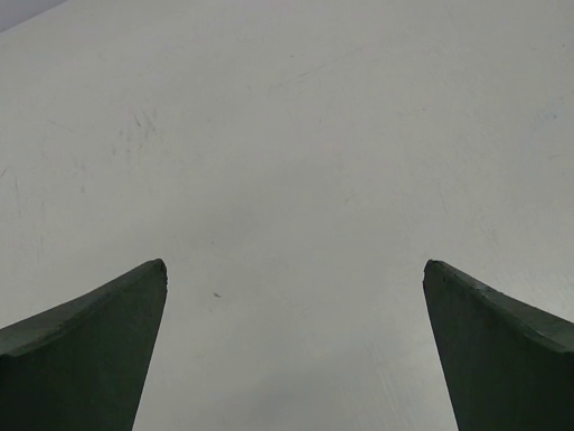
Operator: distance from camera to point (383, 279)?
Robot: About 339 mm.
Operator: What distance separates point (30, 272) from the camera?
Robot: I'd say 420 mm.
Operator: Estimate how far from the lens point (563, 3) is.
Robot: 384 mm from the camera.
Operator: How much farther off is point (1, 228) than point (566, 39)?
Robot: Around 75 mm, I think.
Operator: between point (435, 296) and point (29, 270) which is further from camera
Robot: Point (29, 270) is more distant.
